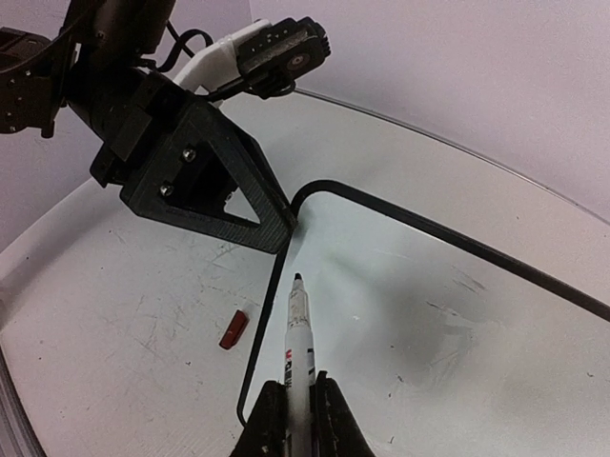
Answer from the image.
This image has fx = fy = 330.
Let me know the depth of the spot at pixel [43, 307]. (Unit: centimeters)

Seen from the camera, the spot at pixel [43, 307] lies at a depth of 34.8 cm.

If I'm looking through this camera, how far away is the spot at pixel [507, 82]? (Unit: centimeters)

From the viewpoint of this photo, the spot at pixel [507, 82] is 40.6 cm away.

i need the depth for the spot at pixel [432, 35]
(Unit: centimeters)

Measured from the camera, the spot at pixel [432, 35] is 44.4 cm away.

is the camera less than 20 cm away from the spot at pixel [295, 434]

yes

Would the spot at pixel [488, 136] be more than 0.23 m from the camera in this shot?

yes

